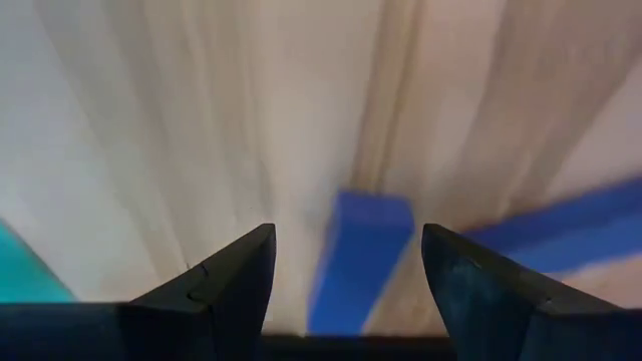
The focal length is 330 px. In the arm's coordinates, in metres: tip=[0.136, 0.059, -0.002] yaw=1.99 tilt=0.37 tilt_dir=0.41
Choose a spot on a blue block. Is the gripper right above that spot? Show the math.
Blue block: at (358, 255)
Where the gripper would land: (352, 228)
Gap right in the image: about 0.003 m
Gap up in the image: about -0.013 m
Image right, in the arm's axes = (cos(yaw), sin(yaw)) = (cos(1.99), sin(1.99)) = (-0.407, 0.913)
Image up, in the arm's axes = (-sin(yaw), cos(yaw)) = (-0.913, -0.407)
Move = gap right * image right + gap up * image up = 0.003 * (-0.407, 0.913) + (-0.013) * (-0.913, -0.407) = (0.011, 0.008) m
Target = tip + move = (0.136, 0.059) + (0.011, 0.008) = (0.147, 0.067) m
Length of the move = sqrt(0.011^2 + 0.008^2) = 0.014 m
Lined up (within 0.02 m)? 0.014 < 0.02, so yes
